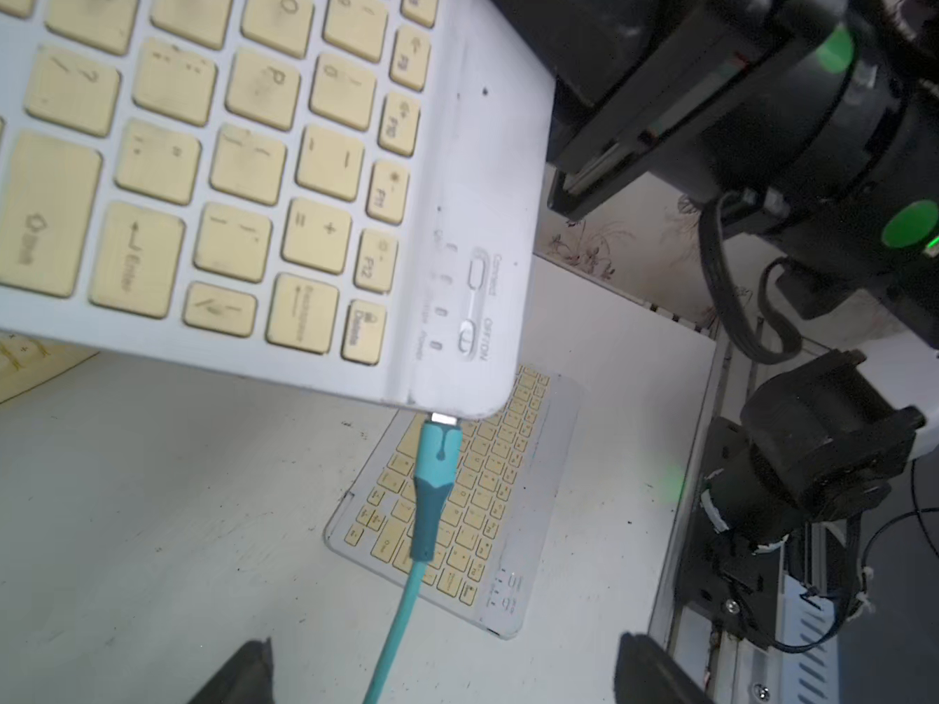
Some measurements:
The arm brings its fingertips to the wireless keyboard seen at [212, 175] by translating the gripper 50 millimetres to the left, 82 millimetres up and 47 millimetres forward.
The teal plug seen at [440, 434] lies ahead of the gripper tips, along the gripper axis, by 37 millimetres.
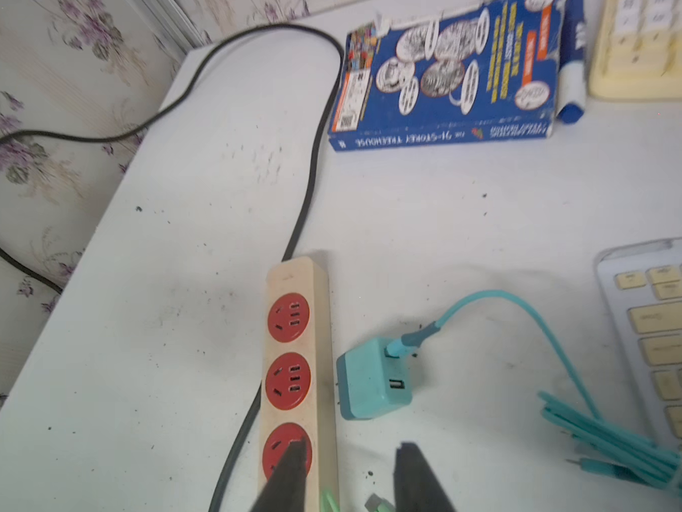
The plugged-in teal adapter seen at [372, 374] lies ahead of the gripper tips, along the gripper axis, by 104 millimetres.
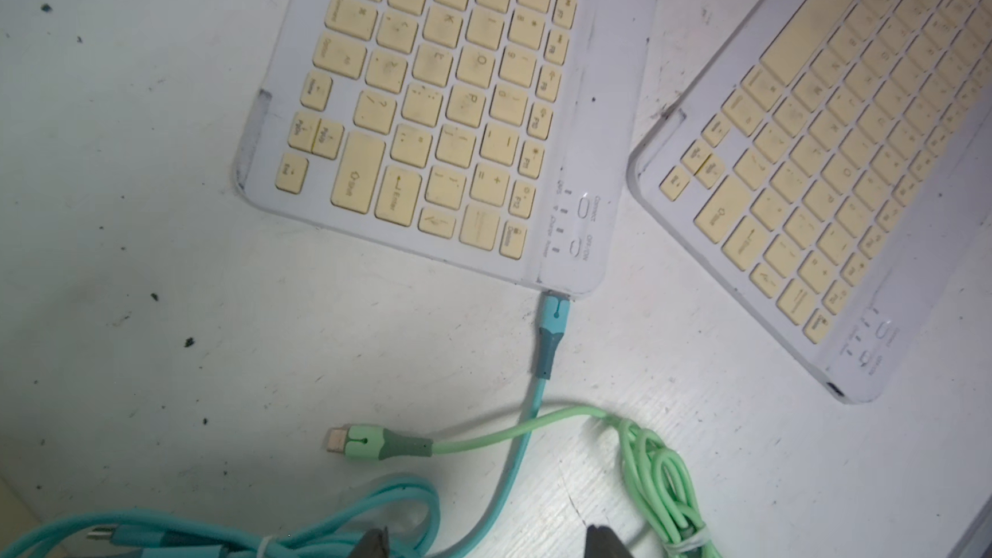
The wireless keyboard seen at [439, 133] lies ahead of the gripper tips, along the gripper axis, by 112 millimetres.
